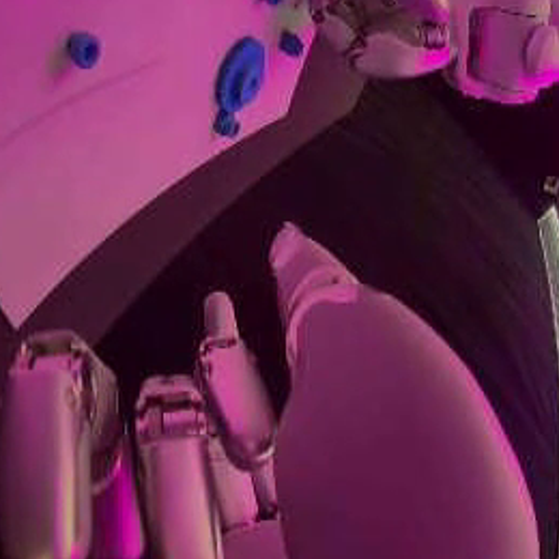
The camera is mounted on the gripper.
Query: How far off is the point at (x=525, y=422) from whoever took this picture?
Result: I'd say 98.6 centimeters.
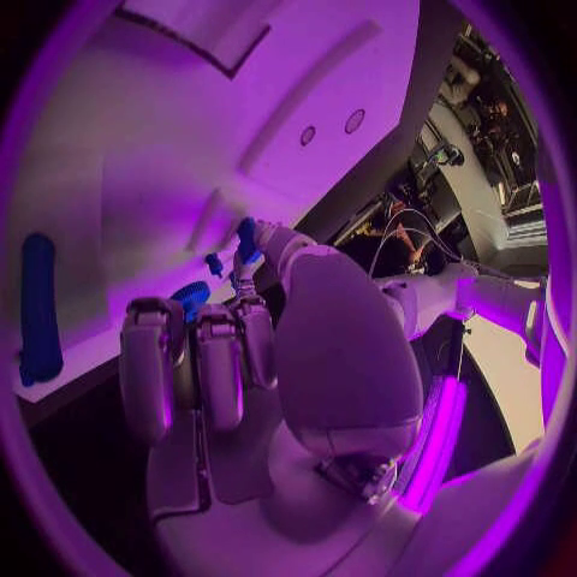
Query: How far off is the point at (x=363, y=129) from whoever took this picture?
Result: I'd say 11.9 centimeters.
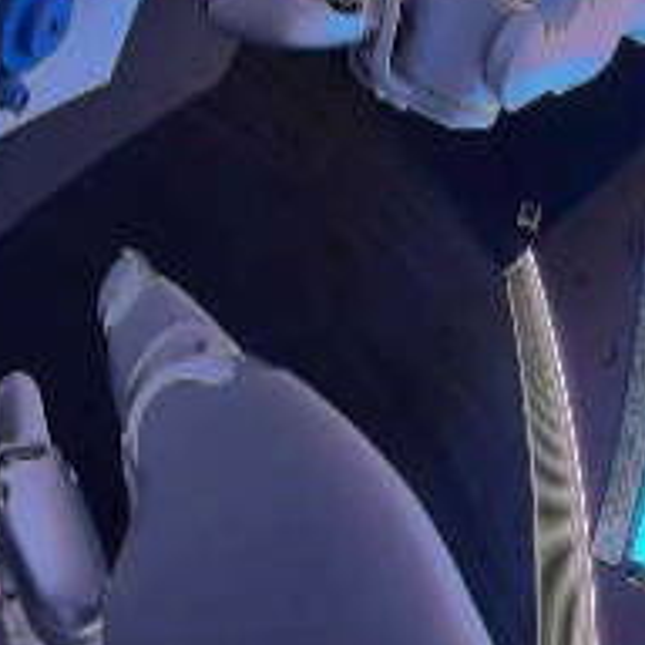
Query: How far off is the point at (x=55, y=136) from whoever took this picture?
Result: I'd say 35.4 centimeters.
